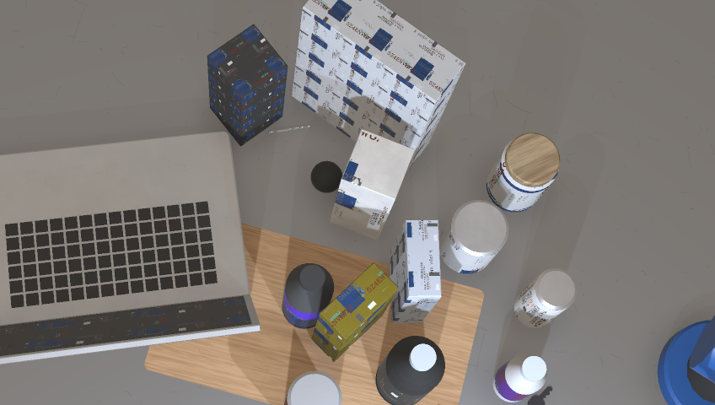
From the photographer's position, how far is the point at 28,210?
66.23 inches

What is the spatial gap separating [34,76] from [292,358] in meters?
0.517

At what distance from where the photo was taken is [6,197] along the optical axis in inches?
66.31

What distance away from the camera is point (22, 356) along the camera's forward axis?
143.9 centimetres

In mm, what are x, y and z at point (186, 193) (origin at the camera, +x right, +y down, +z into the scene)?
(-226, -12, 1708)

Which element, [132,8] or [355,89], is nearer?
[355,89]

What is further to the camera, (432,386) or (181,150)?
(181,150)

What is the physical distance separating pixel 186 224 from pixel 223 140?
0.126 m

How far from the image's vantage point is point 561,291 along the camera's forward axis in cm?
159.2

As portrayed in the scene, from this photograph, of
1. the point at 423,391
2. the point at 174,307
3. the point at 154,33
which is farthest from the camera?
the point at 154,33

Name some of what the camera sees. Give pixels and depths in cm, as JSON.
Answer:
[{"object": "bottle", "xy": [307, 294], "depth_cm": 154.1}]

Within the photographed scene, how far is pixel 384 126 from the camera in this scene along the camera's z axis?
1.640 meters

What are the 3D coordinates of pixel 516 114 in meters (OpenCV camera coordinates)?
(0.221, -0.122, 1.794)

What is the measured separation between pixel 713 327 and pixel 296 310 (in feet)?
1.678

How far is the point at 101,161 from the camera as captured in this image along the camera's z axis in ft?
5.606

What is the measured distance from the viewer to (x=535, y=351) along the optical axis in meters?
1.706

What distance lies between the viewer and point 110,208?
1693mm

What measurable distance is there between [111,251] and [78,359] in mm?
144
